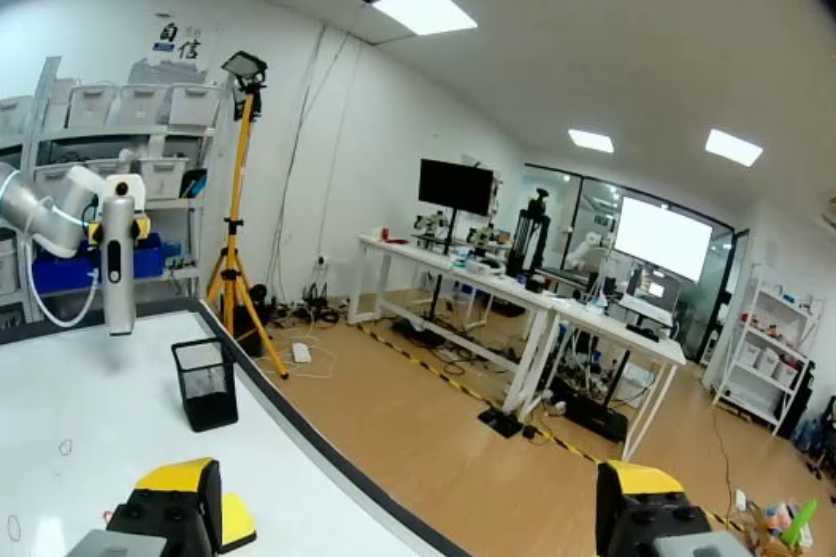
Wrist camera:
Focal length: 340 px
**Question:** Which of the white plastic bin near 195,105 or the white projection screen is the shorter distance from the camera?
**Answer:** white plastic bin

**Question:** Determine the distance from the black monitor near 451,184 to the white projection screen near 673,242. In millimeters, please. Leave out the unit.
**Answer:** 1649

